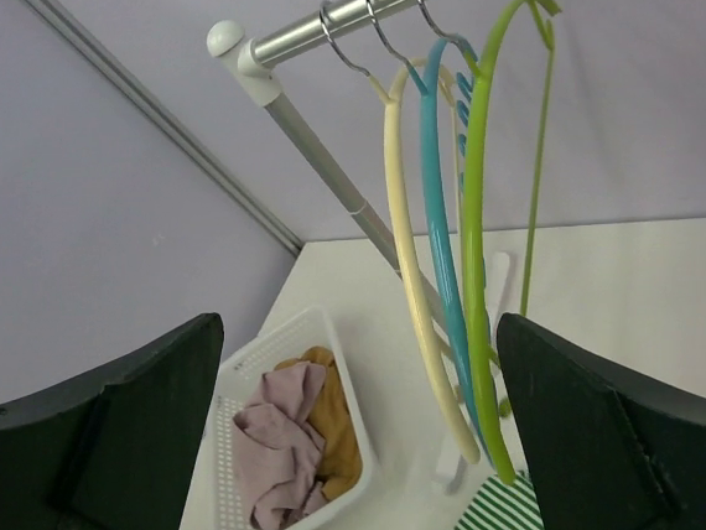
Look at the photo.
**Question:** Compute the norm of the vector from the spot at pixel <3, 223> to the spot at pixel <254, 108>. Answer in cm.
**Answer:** around 41.9cm

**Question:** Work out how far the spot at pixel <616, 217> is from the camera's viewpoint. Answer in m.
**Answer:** around 0.700m

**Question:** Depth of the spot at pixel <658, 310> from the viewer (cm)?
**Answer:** around 59.8cm

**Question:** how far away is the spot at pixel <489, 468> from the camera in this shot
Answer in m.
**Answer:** around 0.600m

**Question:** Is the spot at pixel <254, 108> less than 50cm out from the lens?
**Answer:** no

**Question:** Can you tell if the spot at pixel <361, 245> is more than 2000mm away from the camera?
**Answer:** no

